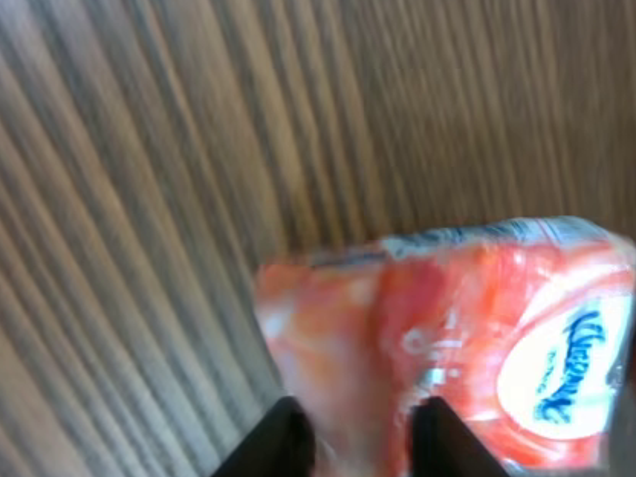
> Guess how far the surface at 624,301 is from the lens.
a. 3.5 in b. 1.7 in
a. 3.5 in
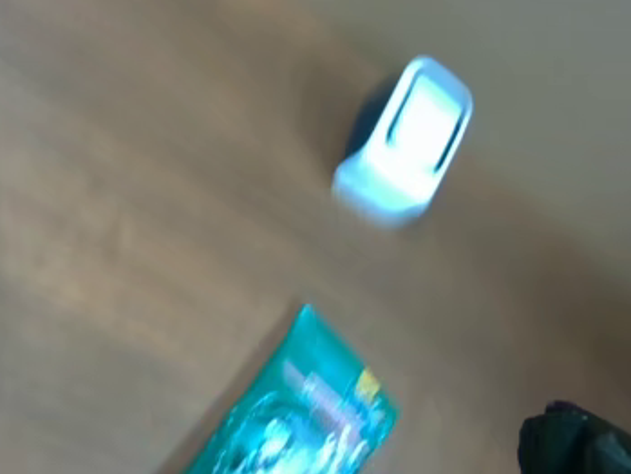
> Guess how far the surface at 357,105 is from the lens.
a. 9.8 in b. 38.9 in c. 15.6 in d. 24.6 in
d. 24.6 in
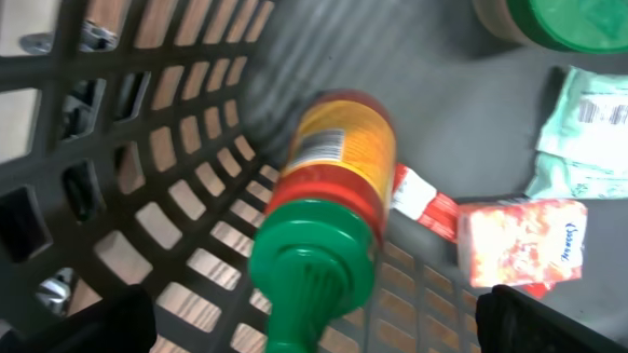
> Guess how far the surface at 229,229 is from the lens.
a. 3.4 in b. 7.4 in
b. 7.4 in
